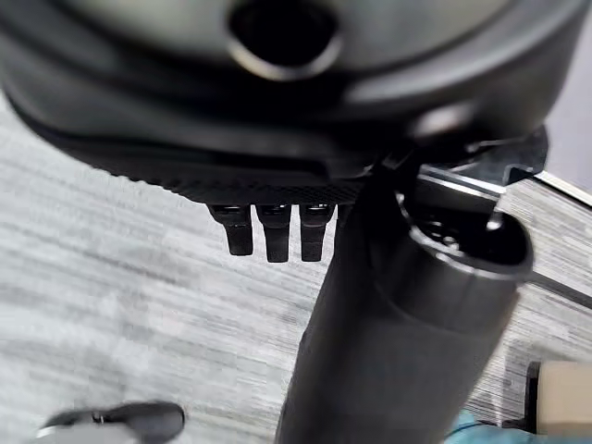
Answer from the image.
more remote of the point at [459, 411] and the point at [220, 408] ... the point at [220, 408]
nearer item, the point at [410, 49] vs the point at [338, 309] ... the point at [410, 49]
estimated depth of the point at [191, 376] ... 546 mm
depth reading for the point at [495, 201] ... 62 mm
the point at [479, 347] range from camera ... 63 mm
